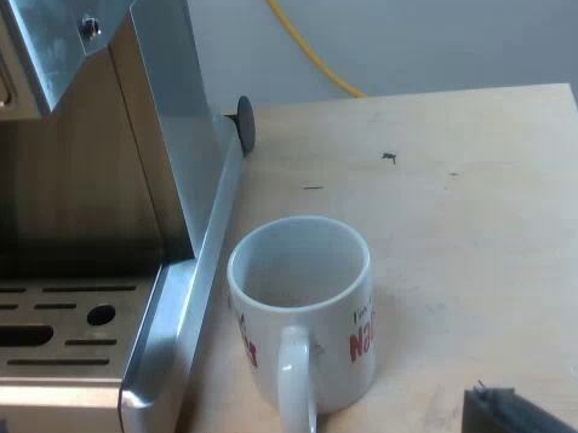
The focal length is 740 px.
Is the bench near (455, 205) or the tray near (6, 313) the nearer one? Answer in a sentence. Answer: Of the bench near (455, 205) and the tray near (6, 313), the camera is closer to the tray.
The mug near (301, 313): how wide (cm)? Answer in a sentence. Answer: Edge to edge, the mug near (301, 313) spans 7.8 cm.
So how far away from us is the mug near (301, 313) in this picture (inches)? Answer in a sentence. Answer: The distance from the camera to the mug near (301, 313) is 15.5 in.
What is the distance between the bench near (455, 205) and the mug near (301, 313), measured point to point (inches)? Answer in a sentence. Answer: The distance of the bench near (455, 205) from the mug near (301, 313) is about 9.8 in.
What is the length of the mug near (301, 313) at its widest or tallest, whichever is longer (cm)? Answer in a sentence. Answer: The estimated length of the mug near (301, 313) is 12.1 cm.
